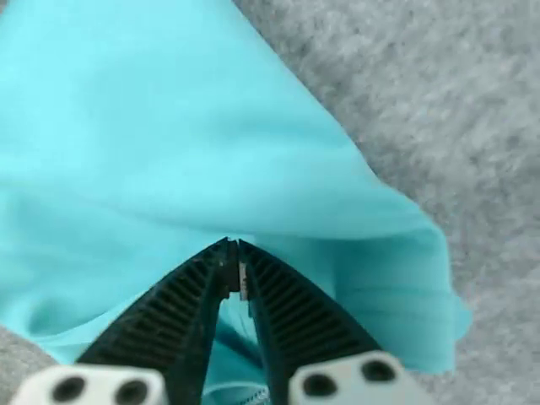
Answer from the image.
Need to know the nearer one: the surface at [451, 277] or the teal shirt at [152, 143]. the teal shirt at [152, 143]
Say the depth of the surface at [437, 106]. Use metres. 0.118m
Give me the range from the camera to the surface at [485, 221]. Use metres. 0.136m
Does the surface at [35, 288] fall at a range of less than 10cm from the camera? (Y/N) N
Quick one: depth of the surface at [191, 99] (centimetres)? 11.8cm
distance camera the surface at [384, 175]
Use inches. 5.1in
